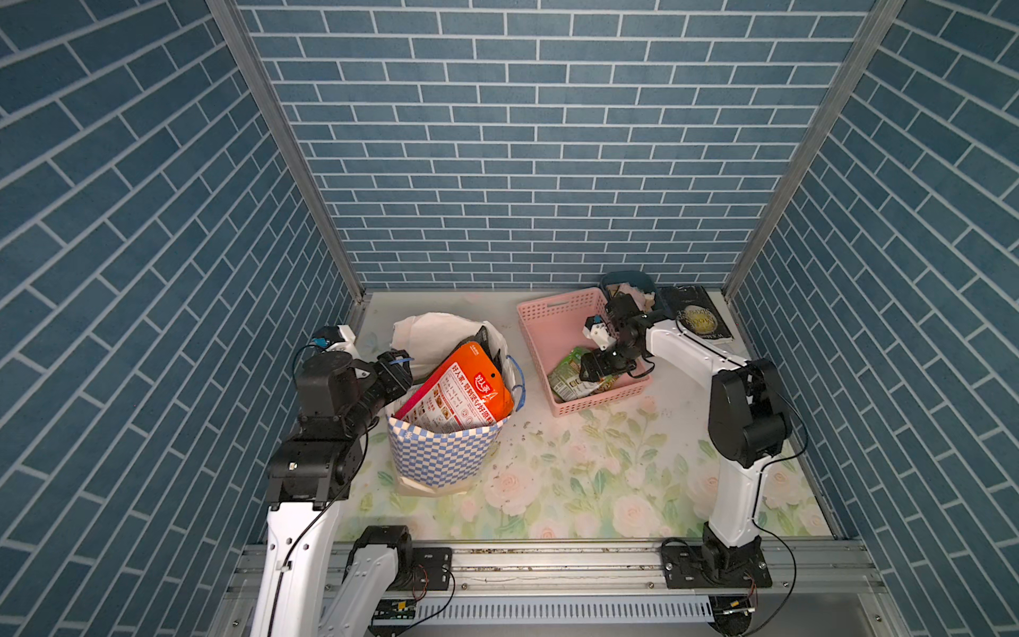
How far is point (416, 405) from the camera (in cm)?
81.6
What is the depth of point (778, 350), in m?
1.048
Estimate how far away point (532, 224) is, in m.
1.090
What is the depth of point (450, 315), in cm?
80.6
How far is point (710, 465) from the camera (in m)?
0.896
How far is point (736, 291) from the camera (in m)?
1.251
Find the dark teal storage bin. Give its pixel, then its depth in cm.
(638, 278), 120.3 cm
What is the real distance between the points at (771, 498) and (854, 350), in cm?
35.6
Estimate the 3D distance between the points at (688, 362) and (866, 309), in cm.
44.6
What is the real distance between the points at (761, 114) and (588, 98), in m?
0.392
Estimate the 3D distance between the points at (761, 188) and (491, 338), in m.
0.802
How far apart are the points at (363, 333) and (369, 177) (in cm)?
43.1
